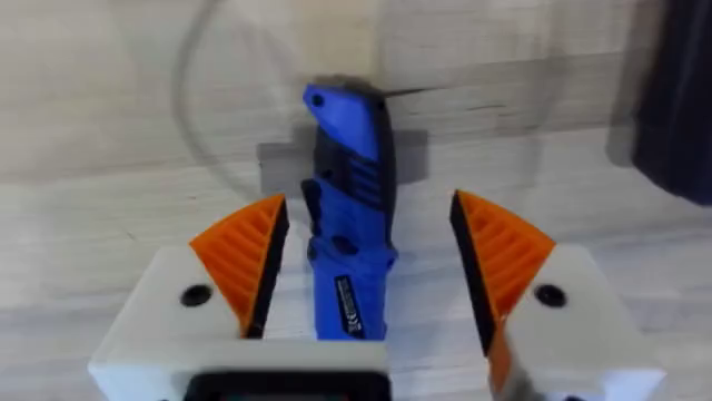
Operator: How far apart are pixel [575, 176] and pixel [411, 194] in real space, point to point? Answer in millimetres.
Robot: approximately 112 millimeters
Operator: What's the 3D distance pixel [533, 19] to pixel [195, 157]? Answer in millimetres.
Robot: approximately 218 millimeters
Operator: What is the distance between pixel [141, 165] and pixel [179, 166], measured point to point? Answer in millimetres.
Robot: approximately 23 millimeters
